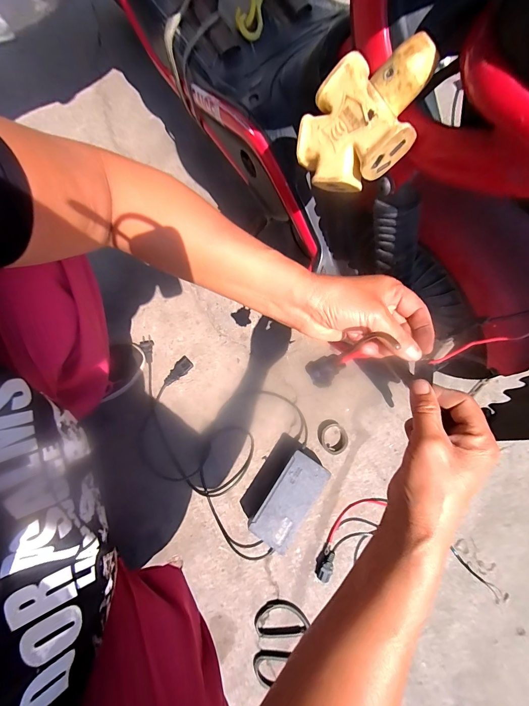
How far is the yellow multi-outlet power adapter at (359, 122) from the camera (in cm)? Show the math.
Endpoints: (418, 32), (328, 191)
True size ≈ 15.6 cm
Apparent size = √((418 - 328)² + (191 - 32)²) = 183 px
Focal length ≈ 310 px
Depth = focal length · true size / apparent size = 310 · 15.6 / 183 = 26.4 cm
